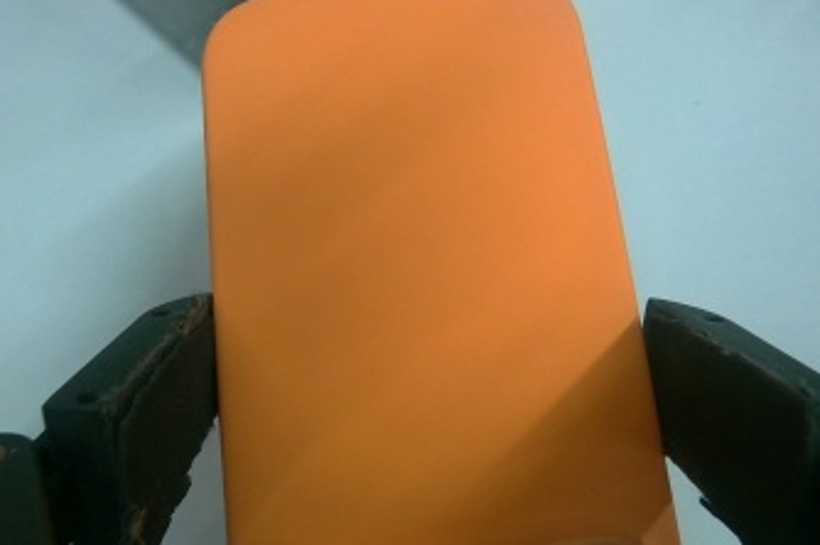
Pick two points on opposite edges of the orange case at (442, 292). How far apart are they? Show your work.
Physical size ≈ 6.6 cm
Endpoints: (217, 305), (629, 283)
Size in pixels = sqrt((629 - 217)^2 + (305 - 283)^2) = 413 px
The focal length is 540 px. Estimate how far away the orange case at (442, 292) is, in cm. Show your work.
Distance = focal length * physical size / size in pixels = 540 * 6.6 / 413 = 8.6 cm
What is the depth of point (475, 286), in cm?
8.4
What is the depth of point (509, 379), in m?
0.082
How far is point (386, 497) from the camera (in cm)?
7.9
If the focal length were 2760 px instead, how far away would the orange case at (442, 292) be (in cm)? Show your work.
Distance = focal length * physical size / size in pixels = 2760 * 6.6 / 413 = 44.1 cm
